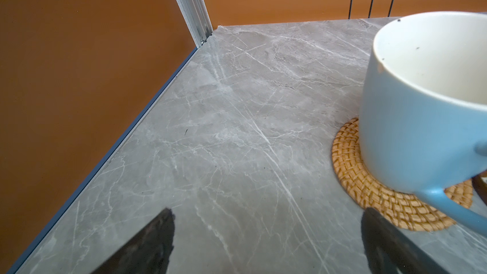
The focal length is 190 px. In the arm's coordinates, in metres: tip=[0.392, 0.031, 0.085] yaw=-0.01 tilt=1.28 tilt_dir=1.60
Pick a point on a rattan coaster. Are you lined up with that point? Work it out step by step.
Rattan coaster: pixel (402, 209)
Going straight down, the gripper lands at: (279, 257)
Gap right in the image: about 0.097 m
Gap up in the image: about 0.024 m
Image right, in the arm's axes = (cos(yaw), sin(yaw)) = (cos(-0.01), sin(-0.01)) = (1.000, -0.010)
Image up, in the arm's axes = (-sin(yaw), cos(yaw)) = (0.010, 1.000)
Move = gap right * image right + gap up * image up = 0.097 * (1.000, -0.010) + 0.024 * (0.010, 1.000) = (0.097, 0.023) m
Target = tip + move = (0.392, 0.031) + (0.097, 0.023) = (0.489, 0.054) m
Distance to move = sqrt(0.097^2 + 0.023^2) = 0.100 m
Lined up (within 0.02 m)? 0.100 >= 0.02, so no
